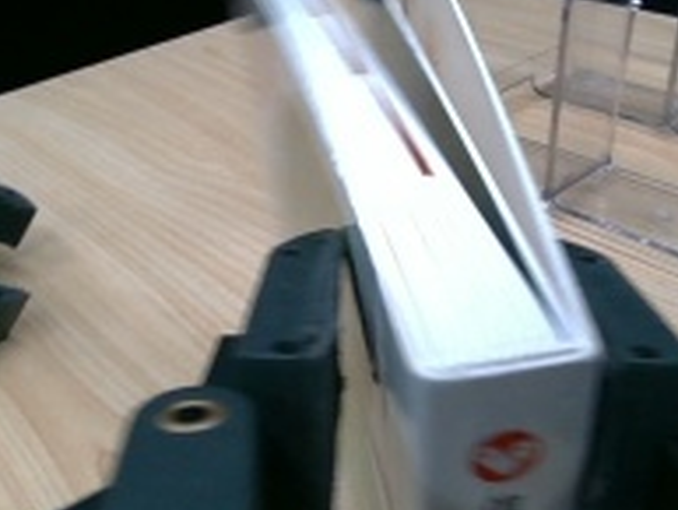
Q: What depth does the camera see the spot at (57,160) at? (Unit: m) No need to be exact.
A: Approximately 0.40m.
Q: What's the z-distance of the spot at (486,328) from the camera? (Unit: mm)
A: The spot at (486,328) sits about 78mm away.
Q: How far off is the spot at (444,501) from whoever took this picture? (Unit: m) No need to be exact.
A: About 0.08m.
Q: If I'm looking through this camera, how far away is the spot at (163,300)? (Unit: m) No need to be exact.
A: The spot at (163,300) sits about 0.29m away.
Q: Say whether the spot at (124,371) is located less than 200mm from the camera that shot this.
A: no
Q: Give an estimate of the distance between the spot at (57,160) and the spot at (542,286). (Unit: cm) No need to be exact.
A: roughly 36cm
